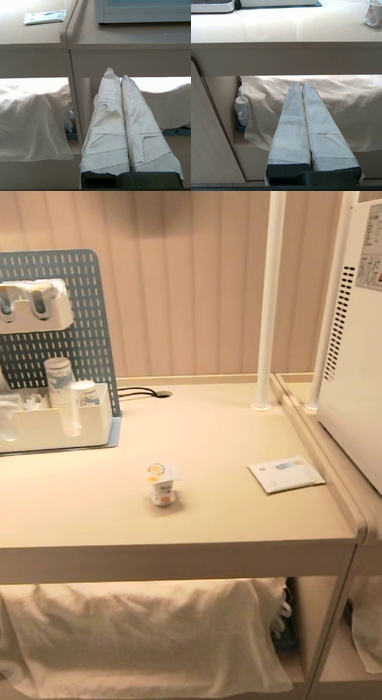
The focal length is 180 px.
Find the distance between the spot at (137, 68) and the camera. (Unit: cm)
47.9 cm

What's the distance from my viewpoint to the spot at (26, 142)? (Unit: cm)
78.1 cm

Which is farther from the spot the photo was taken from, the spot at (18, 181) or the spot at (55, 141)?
the spot at (18, 181)

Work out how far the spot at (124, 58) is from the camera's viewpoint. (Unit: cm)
45.9 cm

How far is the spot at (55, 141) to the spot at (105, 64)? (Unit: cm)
43.3 cm

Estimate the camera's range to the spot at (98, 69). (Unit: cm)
48.7 cm

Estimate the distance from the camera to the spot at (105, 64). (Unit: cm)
47.5 cm

